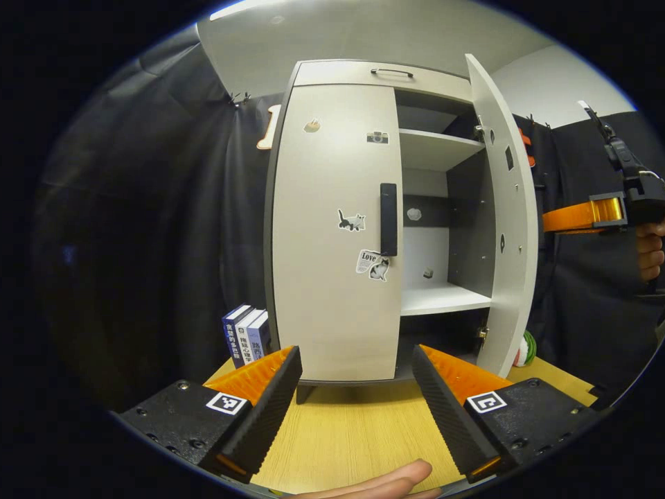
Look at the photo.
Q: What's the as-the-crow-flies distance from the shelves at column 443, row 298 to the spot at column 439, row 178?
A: 43.9 centimeters
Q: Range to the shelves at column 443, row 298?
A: 47.3 centimeters
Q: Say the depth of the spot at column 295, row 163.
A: 39.0 centimeters
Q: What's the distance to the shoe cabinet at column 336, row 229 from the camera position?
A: 39.5 centimeters
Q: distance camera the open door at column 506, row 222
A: 35.3 centimeters
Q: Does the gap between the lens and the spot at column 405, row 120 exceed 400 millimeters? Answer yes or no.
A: yes
